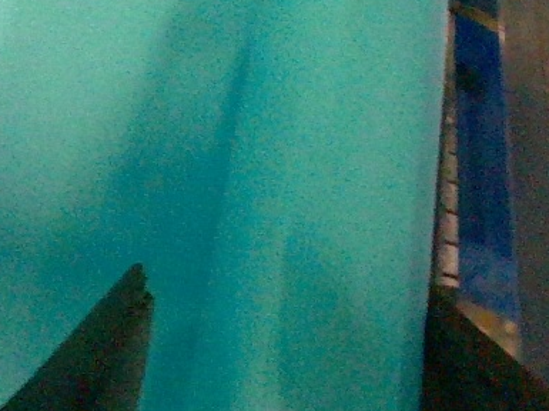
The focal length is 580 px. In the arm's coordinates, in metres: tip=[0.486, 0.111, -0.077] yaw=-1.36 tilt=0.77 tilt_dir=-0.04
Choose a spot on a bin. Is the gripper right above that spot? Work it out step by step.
Bin: pixel (39, 82)
Where the gripper would land: (270, 277)
Gap right in the picture: about -0.047 m
Gap up in the picture: about 0.052 m
Picture right, in the arm's axes = (cos(yaw), sin(yaw)) = (cos(-1.36), sin(-1.36)) = (0.209, -0.978)
Picture up, in the arm's axes = (-sin(yaw), cos(yaw)) = (0.978, 0.209)
Move = gap right * picture right + gap up * picture up = -0.047 * (0.209, -0.978) + 0.052 * (0.978, 0.209) = (0.041, 0.057) m
New position = tip + move = (0.486, 0.111) + (0.041, 0.057) = (0.527, 0.168) m
Length of the move = sqrt(0.041^2 + 0.057^2) = 0.070 m
Lined up (within 0.02 m)? 0.070 >= 0.02, so no
